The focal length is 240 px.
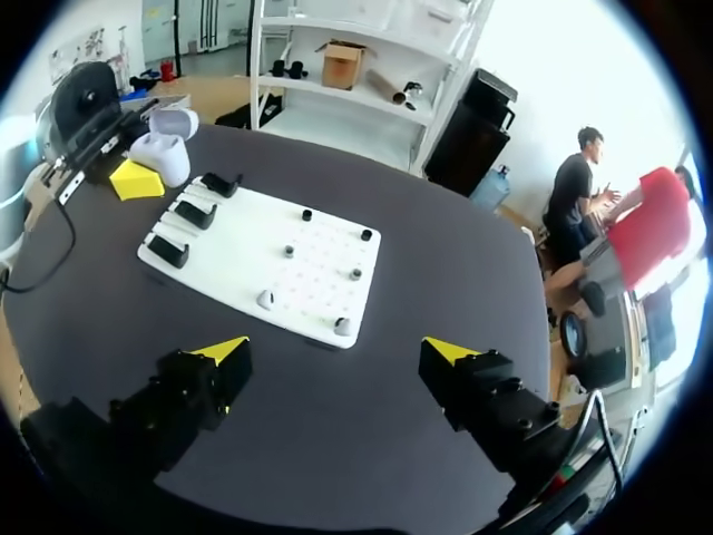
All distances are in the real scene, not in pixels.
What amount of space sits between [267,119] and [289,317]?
177.2cm

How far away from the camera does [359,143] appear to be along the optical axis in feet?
4.95

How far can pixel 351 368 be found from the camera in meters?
0.22

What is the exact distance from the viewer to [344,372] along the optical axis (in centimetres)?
22.0

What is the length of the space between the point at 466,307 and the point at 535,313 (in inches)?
7.16

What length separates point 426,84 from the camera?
4.038 ft

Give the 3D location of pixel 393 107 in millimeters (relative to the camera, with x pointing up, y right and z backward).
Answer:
(817, 274, -1052)

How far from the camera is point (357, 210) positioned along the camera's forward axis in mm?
337

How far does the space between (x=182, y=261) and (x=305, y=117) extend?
5.810 feet

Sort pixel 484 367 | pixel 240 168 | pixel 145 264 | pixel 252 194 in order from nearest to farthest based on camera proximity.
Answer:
pixel 484 367
pixel 145 264
pixel 252 194
pixel 240 168

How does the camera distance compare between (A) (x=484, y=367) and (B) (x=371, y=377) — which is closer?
(A) (x=484, y=367)

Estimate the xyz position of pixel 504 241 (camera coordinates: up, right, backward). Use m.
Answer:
(0.037, 0.320, -0.387)

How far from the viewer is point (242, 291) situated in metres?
0.24

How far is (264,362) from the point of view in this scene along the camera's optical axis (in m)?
0.21

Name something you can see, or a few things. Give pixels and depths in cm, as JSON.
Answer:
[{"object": "board", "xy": [241, 273], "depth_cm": 24.6}]

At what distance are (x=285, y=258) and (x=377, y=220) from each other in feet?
0.47

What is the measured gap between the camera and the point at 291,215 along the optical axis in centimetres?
30.1

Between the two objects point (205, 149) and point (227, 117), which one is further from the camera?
point (227, 117)
